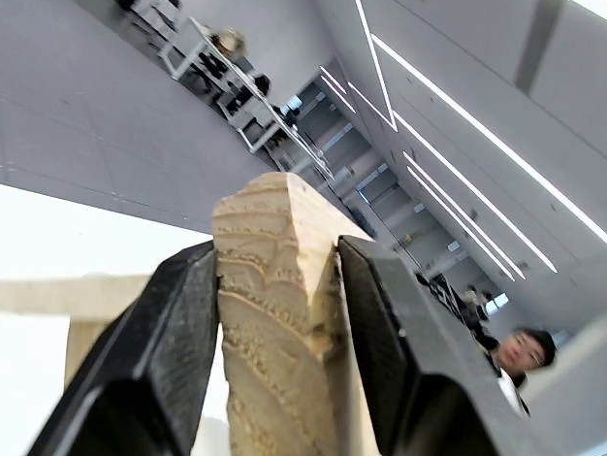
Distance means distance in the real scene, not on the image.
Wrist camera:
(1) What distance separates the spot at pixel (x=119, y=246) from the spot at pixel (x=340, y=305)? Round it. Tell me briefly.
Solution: About 0.38 m, straight-line.
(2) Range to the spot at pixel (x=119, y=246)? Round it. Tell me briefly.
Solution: Close to 0.37 m.
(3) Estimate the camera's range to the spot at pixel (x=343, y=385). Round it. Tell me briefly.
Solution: The camera is 0.07 m from the spot at pixel (x=343, y=385).
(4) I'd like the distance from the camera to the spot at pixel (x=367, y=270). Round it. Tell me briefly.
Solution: Its depth is about 0.07 m.
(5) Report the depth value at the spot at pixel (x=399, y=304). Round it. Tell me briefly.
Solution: Somewhere near 0.06 m.
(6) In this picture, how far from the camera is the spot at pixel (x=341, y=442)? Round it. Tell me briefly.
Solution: Somewhere near 0.07 m.
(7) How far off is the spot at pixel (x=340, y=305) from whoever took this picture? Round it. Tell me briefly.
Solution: That's 0.08 m.
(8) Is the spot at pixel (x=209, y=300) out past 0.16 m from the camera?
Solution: no
